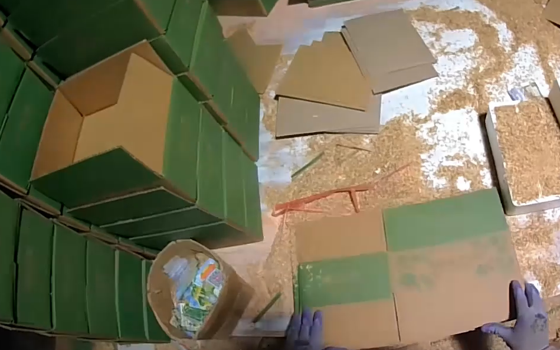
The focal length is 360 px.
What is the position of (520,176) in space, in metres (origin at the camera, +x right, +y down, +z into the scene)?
(0.450, 0.013, 0.580)

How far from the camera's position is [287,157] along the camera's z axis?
0.86m

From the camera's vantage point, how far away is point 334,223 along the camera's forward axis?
741mm

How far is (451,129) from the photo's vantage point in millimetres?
739

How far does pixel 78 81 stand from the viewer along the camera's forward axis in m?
0.57

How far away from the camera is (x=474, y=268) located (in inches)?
23.19

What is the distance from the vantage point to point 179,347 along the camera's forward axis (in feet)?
3.08

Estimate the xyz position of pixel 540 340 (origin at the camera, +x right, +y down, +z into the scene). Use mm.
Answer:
(392, 289, 429)

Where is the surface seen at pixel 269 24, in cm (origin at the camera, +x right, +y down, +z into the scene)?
(-4.9, -46.6, 107.6)

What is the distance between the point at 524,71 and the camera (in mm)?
722

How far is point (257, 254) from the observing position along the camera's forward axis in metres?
0.79

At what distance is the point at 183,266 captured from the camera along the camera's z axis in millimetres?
792
